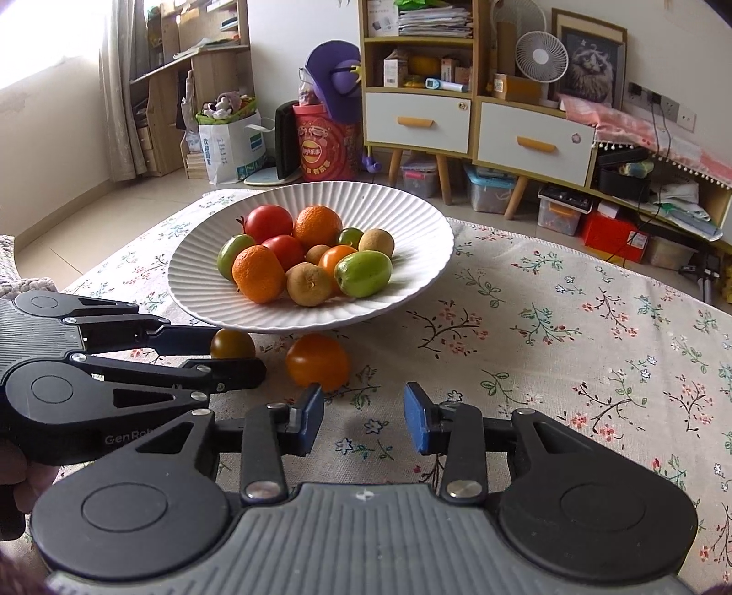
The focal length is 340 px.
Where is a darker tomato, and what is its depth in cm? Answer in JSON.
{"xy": [232, 343], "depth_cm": 17.8}
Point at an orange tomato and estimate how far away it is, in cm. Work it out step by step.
Position in the image: (318, 359)
Endpoints: (286, 355), (351, 368)
Span in pixels = √((351 - 286)² + (368 - 355)²) = 66 px
True span ≈ 3.4 cm
Depth = focal length · true span / span in pixels = 340 · 3.4 / 66 = 17.5 cm
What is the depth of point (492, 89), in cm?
80.6
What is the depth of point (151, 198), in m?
1.435
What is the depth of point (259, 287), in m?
0.194
